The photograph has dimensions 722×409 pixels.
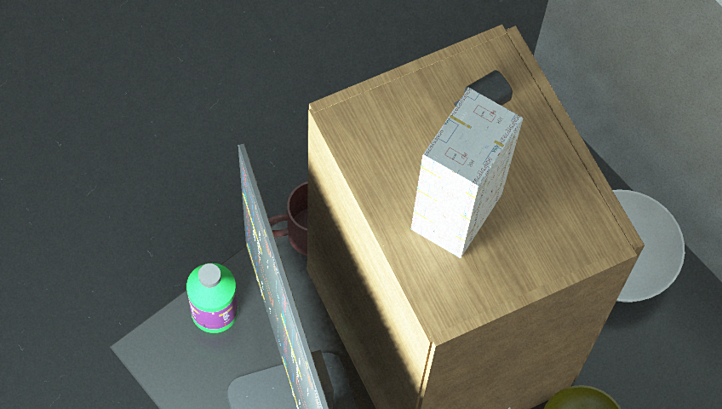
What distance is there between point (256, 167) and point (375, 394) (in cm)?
123.5

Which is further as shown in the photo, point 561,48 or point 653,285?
point 561,48

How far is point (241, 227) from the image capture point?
3337mm

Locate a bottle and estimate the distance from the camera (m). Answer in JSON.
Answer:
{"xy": [212, 297], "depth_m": 2.204}

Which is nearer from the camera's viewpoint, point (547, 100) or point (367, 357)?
point (547, 100)

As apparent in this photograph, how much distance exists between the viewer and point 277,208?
3357 mm

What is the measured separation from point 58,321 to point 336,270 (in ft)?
4.145

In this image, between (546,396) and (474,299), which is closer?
(474,299)

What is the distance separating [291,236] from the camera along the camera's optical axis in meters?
2.332

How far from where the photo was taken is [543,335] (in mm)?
1945

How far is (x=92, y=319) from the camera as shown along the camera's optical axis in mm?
3246

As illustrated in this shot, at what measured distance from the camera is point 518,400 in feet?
7.191

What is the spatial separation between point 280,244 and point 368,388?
255 mm

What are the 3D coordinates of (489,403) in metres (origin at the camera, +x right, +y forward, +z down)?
(0.168, 2.130, 0.260)

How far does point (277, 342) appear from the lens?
7.099ft

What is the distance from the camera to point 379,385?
2.170 metres

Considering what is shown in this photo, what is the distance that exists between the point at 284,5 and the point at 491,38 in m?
1.673

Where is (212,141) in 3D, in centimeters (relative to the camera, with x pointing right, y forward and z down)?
(-31.2, 341.2, -13.1)
